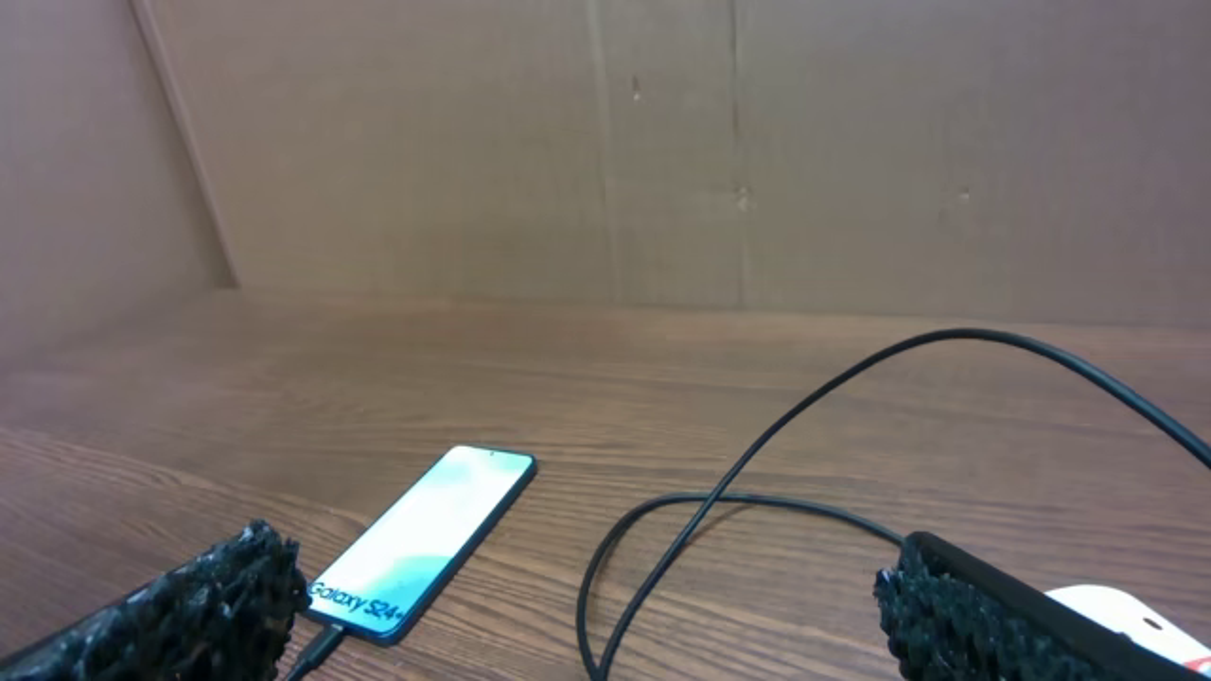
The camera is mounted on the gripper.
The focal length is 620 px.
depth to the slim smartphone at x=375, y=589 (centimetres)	34.2
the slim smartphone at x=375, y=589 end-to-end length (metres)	0.154
